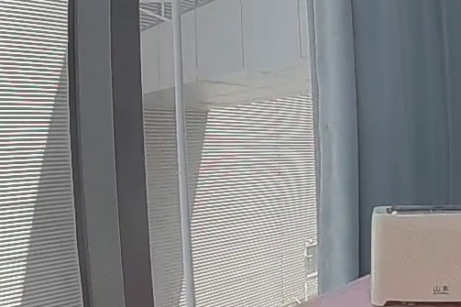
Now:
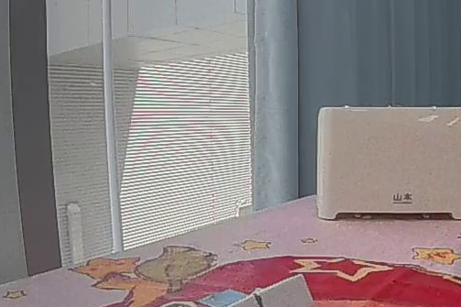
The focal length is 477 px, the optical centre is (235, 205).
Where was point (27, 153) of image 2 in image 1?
[130, 246]
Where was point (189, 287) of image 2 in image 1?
out of view
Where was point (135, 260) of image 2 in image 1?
out of view
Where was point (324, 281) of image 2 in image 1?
out of view
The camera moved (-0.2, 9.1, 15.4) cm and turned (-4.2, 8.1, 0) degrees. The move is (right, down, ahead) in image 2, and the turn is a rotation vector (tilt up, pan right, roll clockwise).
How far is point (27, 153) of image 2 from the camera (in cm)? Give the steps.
Same point in image 1: (130, 246)
Lens distortion: too large to triangulate
Estimated depth ≈ 69.0 cm
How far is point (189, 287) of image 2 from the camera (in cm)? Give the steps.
Same point in image 1: out of view, so can't triangulate
Estimated depth ≈ 41.0 cm
